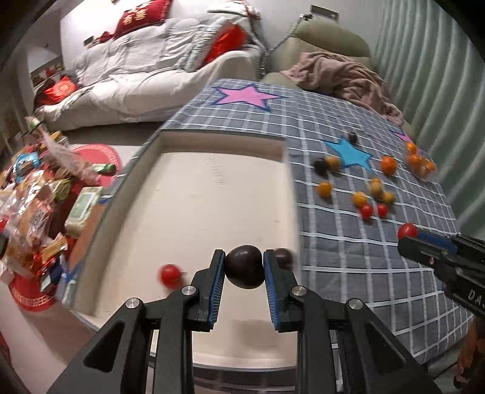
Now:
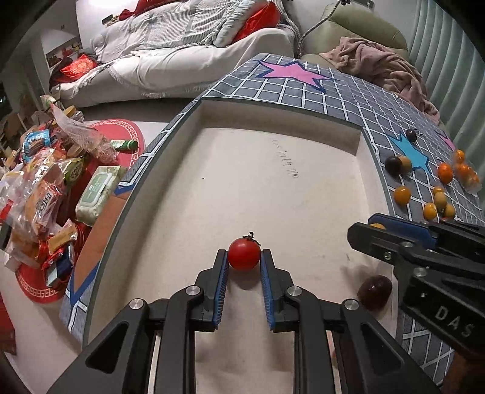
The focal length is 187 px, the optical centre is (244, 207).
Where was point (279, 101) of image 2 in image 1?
[225, 126]
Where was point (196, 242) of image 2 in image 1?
[153, 231]
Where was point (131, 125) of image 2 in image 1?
[110, 150]
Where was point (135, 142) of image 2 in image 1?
[114, 166]
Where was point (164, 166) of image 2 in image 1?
[133, 182]
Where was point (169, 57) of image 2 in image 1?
[144, 82]
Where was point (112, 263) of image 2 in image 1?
[98, 243]
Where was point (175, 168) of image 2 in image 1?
[142, 184]
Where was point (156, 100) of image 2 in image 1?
[133, 124]
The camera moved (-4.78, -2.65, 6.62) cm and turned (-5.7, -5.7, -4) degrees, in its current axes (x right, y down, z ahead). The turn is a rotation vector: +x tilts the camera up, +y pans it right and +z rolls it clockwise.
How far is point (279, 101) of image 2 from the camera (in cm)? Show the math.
Same point in image 1: (225, 126)
Lens distortion: too large to triangulate
Depth ≈ 26.5 cm
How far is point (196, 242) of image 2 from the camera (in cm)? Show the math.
Same point in image 1: (153, 231)
Lens distortion: too large to triangulate
Depth ≈ 13.9 cm
